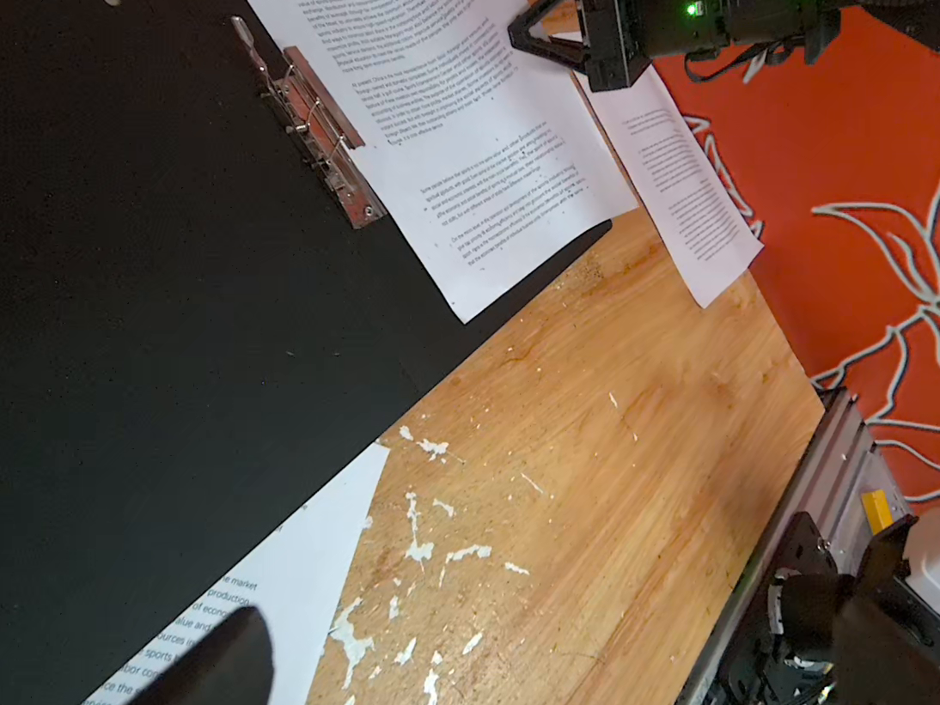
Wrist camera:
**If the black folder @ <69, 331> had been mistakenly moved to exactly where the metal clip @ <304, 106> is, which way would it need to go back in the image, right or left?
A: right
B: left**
B

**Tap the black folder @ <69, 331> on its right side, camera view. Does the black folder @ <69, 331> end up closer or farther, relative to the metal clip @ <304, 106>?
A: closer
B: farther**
B

